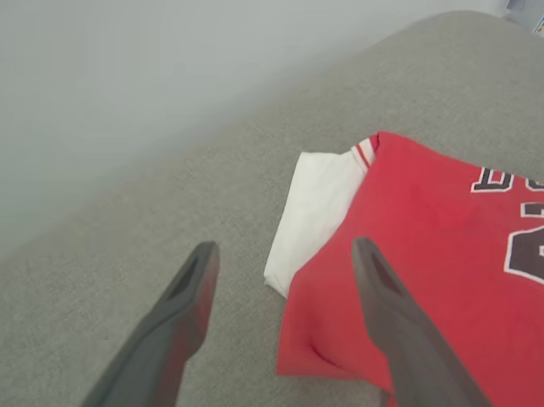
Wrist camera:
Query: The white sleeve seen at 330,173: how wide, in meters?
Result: approximately 0.046 meters
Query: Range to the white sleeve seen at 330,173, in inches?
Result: approximately 11.0 inches
